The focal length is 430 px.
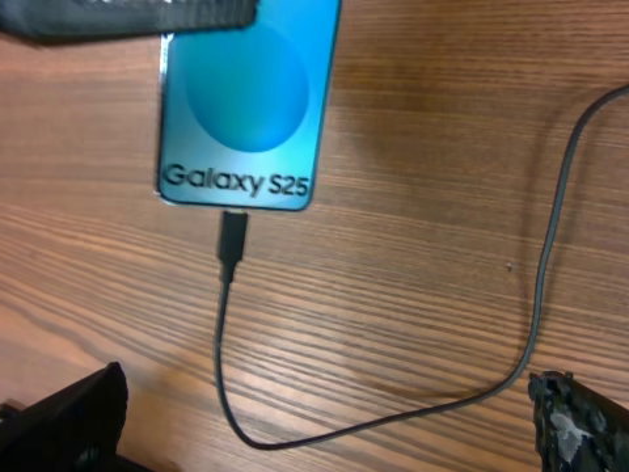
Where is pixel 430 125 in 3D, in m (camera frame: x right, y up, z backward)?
(0.070, 0.066, -0.251)

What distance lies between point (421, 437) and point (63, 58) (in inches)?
16.42

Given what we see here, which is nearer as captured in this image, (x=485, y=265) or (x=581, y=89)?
(x=581, y=89)

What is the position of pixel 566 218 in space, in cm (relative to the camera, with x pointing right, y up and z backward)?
(13.9, 1.0, -22.7)

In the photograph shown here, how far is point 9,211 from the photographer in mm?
435

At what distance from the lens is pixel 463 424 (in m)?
0.270

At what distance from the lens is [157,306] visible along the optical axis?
368 millimetres

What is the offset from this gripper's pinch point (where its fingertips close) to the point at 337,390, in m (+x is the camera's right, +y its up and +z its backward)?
(0.013, -0.076, -0.211)

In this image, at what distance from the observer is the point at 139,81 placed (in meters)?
0.339

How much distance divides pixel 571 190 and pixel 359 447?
0.730 feet

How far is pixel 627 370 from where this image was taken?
0.226 meters

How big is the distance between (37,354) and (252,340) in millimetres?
273

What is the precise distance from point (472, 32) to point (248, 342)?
26.1cm

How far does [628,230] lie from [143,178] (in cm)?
33.7

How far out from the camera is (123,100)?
34.9 centimetres

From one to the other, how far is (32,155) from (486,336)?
1.389ft

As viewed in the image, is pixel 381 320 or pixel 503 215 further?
pixel 381 320

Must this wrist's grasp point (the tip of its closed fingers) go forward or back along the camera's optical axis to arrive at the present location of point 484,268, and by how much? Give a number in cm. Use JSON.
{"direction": "forward", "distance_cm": 15.5}

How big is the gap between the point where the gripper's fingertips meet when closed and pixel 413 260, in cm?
18.4

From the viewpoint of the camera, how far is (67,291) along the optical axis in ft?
1.363

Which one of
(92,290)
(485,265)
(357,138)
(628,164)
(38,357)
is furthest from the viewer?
(38,357)

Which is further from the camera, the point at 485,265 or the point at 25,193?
the point at 25,193

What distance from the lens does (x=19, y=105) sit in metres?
0.405

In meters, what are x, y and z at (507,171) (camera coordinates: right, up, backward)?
(0.110, 0.037, -0.236)

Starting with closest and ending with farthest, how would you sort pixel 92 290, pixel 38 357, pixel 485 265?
pixel 485 265
pixel 92 290
pixel 38 357

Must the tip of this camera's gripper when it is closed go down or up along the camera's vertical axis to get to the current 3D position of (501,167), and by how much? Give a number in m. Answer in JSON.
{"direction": "up", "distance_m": 0.074}

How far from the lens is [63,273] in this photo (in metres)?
0.414
